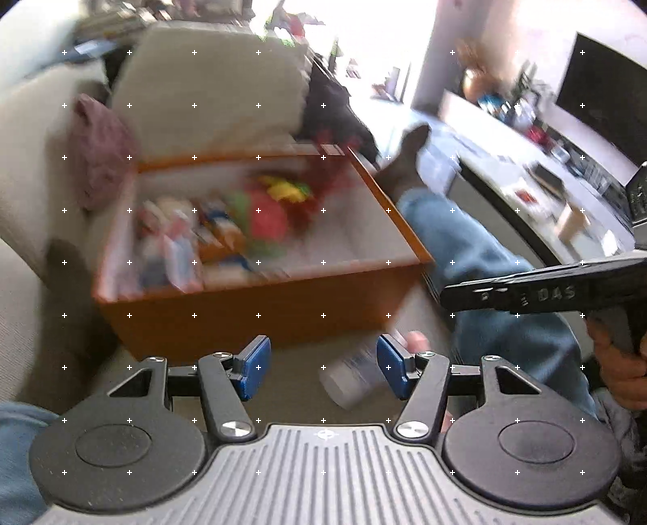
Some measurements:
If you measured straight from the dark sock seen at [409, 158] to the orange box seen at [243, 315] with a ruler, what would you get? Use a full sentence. The distance separating the dark sock seen at [409, 158] and the orange box seen at [243, 315] is roughly 51.5 centimeters.
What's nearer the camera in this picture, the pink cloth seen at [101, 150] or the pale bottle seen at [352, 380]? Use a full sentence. Of the pink cloth seen at [101, 150] and the pale bottle seen at [352, 380], the one in front from the camera's view is the pale bottle.
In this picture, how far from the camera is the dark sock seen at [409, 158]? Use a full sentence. The depth of the dark sock seen at [409, 158] is 59.5 centimeters.
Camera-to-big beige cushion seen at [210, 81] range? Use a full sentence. From the lens, the big beige cushion seen at [210, 81] is about 47.8 centimeters away.
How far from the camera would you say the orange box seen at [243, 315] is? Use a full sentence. Relative to the camera, the orange box seen at [243, 315] sits at a depth of 23.7 centimeters.
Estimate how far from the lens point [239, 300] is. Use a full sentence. From where the picture was taken, point [239, 300] is about 22.1 centimeters away.
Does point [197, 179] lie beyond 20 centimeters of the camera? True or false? True
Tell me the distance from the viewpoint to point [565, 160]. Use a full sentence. From where the picture was taken, point [565, 160] is about 155.4 centimeters away.
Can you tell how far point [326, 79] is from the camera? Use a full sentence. From the lens, point [326, 79] is about 67.9 centimeters away.
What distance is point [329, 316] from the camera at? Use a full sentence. From where the picture was taken, point [329, 316] is about 28.4 centimeters away.
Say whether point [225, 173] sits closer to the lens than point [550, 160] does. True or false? True
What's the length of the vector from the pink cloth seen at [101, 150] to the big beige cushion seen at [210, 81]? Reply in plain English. Straight-line distance, the pink cloth seen at [101, 150] to the big beige cushion seen at [210, 81]: 25.1 centimeters.
